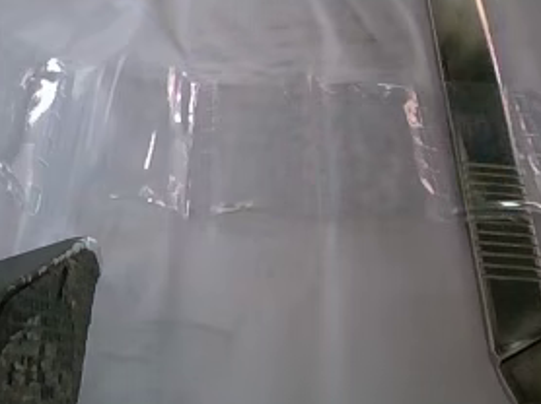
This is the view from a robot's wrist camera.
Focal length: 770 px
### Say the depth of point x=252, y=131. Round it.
Roughly 12 centimeters.

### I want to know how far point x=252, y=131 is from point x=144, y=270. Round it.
Roughly 3 centimeters.

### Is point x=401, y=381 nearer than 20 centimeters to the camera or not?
Yes.

